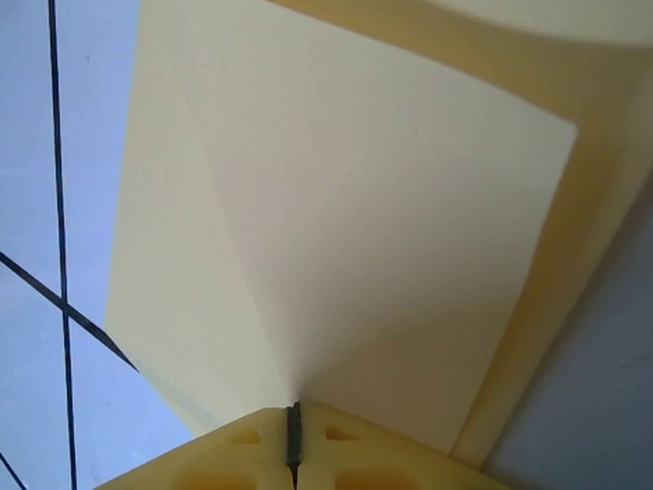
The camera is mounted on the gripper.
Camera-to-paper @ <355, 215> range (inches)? 3.2 in.
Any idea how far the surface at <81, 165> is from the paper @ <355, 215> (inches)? 3.4 in.
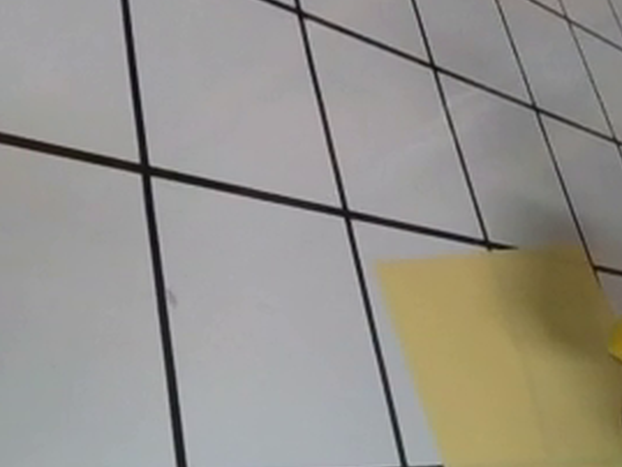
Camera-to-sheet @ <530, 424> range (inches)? 16.0 in.
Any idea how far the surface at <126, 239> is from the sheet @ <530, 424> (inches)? 8.2 in.
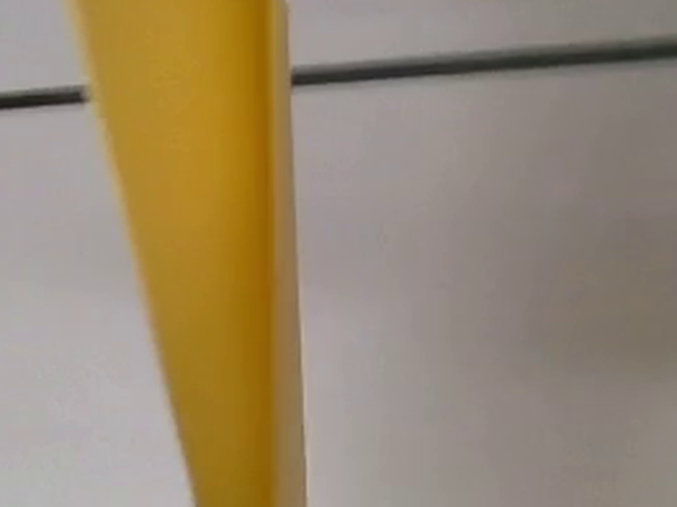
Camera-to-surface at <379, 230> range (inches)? 7.4 in.
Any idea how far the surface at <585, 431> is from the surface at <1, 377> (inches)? 4.7 in.
